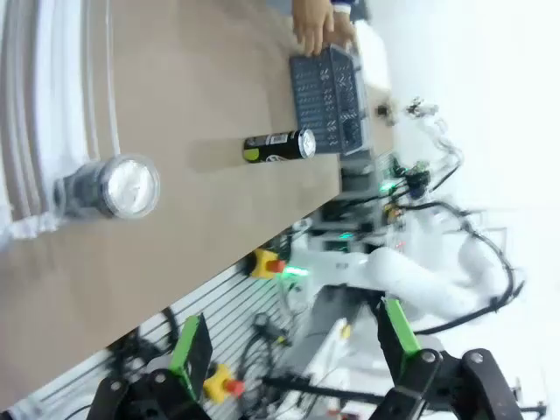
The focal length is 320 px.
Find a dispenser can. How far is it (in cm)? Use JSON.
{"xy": [123, 185], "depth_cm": 24.3}
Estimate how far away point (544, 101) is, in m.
2.814
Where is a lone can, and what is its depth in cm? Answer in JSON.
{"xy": [280, 145], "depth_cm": 59.7}
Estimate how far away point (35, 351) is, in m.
0.264
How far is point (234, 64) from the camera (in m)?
0.603
